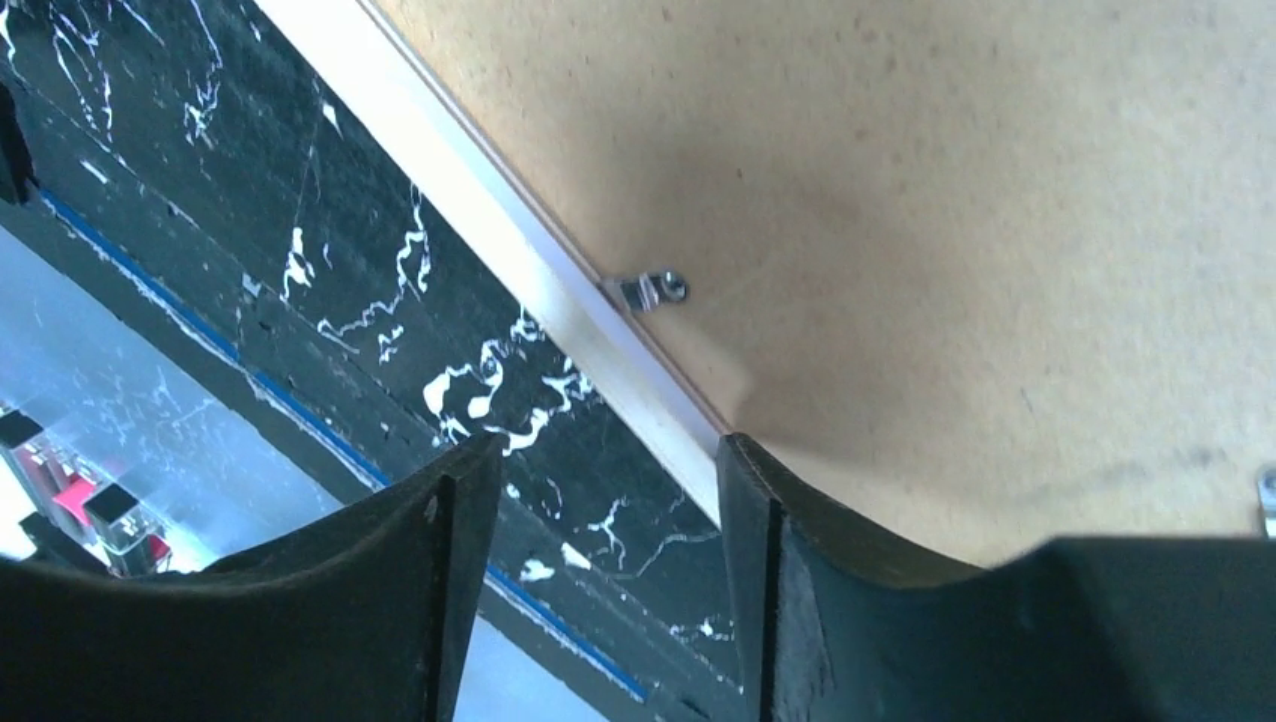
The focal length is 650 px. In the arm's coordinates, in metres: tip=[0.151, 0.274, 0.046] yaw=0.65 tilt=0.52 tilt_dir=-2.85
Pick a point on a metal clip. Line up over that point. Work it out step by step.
Metal clip: at (658, 289)
Going straight down, the gripper lands at: (643, 393)
Error right in the image ≈ 0.002 m
Error up in the image ≈ 0.029 m
Image right, in the arm's axes = (cos(yaw), sin(yaw)) = (cos(0.65), sin(0.65)) = (0.796, 0.605)
Image up, in the arm's axes = (-sin(yaw), cos(yaw)) = (-0.605, 0.796)
Move = error right · image right + error up · image up = 0.002 · (0.796, 0.605) + 0.029 · (-0.605, 0.796) = (-0.016, 0.024) m
New position = tip + move = (0.151, 0.274) + (-0.016, 0.024) = (0.135, 0.298) m
Length of the move = √((-0.016)² + 0.024²) = 0.029 m
Lined up to begin with (within 0.02 m)? 0.029 ≥ 0.02, so no
